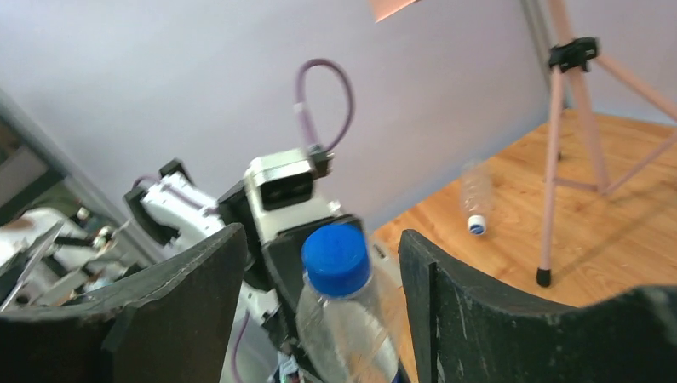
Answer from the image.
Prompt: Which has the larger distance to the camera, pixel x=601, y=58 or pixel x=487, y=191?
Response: pixel x=487, y=191

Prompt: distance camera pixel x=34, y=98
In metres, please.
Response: 0.684 metres

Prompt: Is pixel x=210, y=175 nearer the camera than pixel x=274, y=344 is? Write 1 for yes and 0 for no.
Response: 0

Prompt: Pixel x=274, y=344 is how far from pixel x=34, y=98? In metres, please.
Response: 0.645 metres

